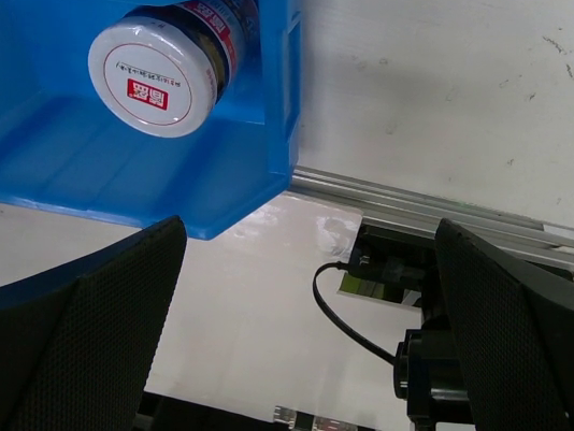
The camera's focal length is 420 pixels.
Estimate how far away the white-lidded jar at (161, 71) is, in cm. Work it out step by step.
True span ≈ 7.7 cm
Endpoints: (92, 83), (244, 57)
Span in pixels = √((244 − 92)² + (83 − 57)²) = 154 px
Distance from the camera = focal length × true span / span in pixels = 420 × 7.7 / 154 = 21.0 cm
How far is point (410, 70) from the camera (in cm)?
28.4
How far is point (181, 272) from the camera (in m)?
0.489
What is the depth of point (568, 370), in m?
0.067
